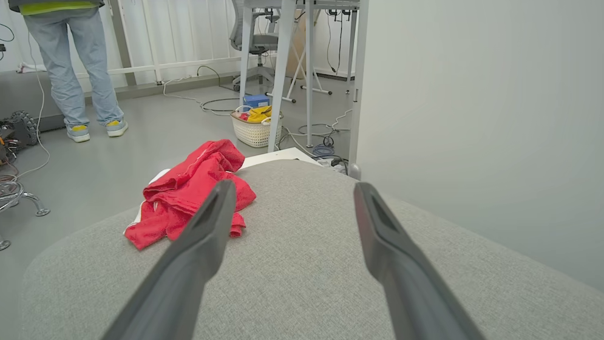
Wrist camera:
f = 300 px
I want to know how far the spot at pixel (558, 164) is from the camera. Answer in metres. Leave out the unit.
0.497

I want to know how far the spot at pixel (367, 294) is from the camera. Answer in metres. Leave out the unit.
0.310

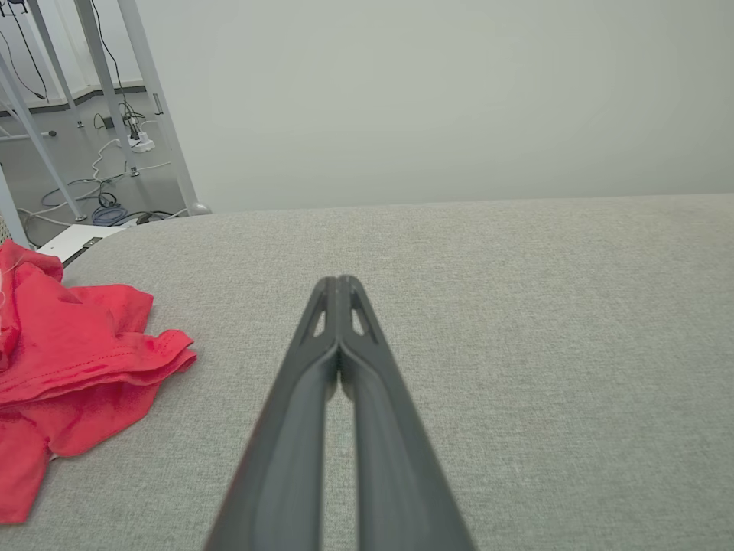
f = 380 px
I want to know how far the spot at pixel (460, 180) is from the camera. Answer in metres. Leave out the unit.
0.689

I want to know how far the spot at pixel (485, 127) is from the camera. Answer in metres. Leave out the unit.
0.627

